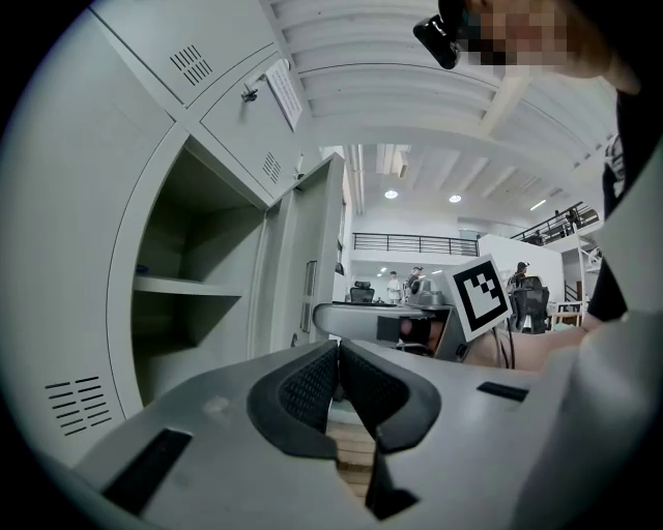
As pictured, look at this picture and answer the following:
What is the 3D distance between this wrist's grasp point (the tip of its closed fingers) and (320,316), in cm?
5.3

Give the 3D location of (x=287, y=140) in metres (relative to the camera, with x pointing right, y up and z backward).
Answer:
(-0.142, 0.380, -0.392)

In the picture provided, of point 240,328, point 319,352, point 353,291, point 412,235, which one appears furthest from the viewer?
point 412,235

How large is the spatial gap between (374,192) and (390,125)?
532.2 cm

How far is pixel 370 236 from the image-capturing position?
659.3 centimetres

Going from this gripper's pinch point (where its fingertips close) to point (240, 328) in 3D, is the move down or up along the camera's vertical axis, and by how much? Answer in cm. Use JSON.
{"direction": "down", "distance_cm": 10.7}

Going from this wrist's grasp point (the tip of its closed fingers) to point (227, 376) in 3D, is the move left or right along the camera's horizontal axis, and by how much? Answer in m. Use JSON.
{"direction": "left", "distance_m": 0.054}

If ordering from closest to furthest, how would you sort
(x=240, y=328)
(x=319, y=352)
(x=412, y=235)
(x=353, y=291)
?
(x=319, y=352) < (x=240, y=328) < (x=353, y=291) < (x=412, y=235)

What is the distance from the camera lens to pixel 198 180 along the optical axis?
24.1 cm

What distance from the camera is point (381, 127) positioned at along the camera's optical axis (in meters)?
1.165

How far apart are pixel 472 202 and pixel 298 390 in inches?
294.16

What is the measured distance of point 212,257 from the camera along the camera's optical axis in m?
0.403

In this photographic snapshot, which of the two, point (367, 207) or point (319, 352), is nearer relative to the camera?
point (319, 352)

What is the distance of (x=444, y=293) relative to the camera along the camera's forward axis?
5.01 inches

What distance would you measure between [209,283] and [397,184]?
641.9 centimetres

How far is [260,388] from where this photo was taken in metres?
0.048

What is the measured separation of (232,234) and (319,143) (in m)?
1.592

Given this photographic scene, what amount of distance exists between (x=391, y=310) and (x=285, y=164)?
0.477 m

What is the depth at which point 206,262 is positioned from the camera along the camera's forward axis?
405mm

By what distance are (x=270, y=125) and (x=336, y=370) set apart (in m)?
0.505

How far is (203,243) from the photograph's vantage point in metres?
0.422

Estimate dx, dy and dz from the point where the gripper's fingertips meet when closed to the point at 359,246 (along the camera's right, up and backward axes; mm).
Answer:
(1094, 827, -6539)

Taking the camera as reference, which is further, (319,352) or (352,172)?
(352,172)

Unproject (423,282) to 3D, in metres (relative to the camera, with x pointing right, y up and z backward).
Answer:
(0.109, -0.021, -0.178)

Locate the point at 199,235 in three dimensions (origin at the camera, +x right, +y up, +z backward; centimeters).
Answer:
(-46.0, 10.0, -43.4)

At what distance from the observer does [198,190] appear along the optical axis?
0.285 meters

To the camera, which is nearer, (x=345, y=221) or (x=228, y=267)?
(x=228, y=267)
